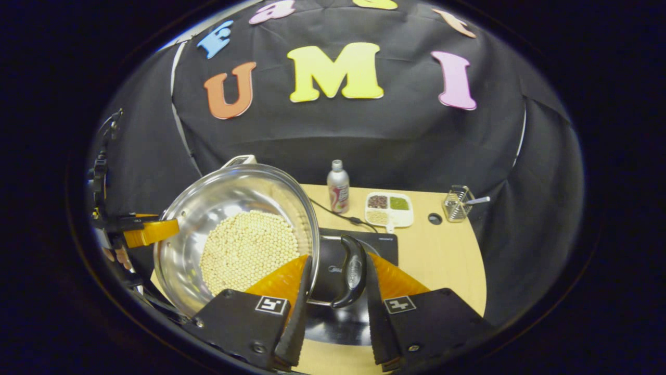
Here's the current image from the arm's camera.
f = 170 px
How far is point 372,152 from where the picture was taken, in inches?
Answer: 26.9 in.
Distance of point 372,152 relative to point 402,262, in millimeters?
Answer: 497 mm.
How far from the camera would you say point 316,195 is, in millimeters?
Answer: 668 mm.
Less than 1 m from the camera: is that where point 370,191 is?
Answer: Yes.
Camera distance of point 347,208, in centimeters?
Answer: 57.2 cm.
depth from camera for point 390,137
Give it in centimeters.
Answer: 61.9 cm.
